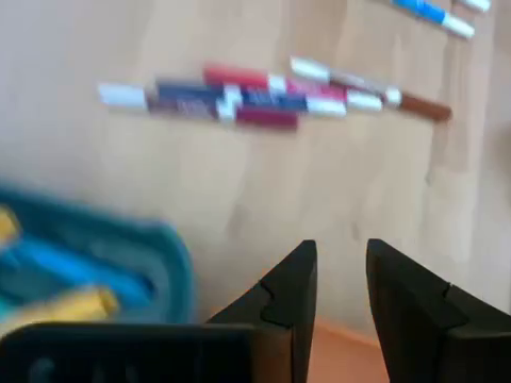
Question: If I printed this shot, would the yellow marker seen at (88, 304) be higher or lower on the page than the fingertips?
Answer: In the shot, the yellow marker seen at (88, 304) appears lower than the fingertips.

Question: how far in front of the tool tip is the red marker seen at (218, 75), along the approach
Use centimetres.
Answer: Approximately 17.8 centimetres.

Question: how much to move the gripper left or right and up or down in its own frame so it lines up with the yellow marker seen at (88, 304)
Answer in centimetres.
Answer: You'd move 13.3 centimetres to the left and 7.3 centimetres down.

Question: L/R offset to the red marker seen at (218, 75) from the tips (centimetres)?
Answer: From here, 7.1 centimetres to the left.

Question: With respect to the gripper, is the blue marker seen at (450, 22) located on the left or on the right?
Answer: Right.

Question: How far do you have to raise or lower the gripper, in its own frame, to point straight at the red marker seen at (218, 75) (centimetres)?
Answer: The TCP, moving up or down in the gripper's own frame to center on the red marker seen at (218, 75), needs to go 5.2 centimetres up.

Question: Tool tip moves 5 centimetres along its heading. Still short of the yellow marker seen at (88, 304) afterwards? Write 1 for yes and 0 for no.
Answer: 1

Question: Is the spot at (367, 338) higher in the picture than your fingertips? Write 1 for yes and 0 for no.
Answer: 0.

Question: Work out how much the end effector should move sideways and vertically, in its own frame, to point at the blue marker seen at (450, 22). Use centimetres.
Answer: Aligning the claw with the blue marker seen at (450, 22) in gripper coordinates takes 12.3 centimetres to the right and 9.5 centimetres up.

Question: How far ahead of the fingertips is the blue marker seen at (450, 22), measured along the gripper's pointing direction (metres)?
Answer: The blue marker seen at (450, 22): 0.239 metres.

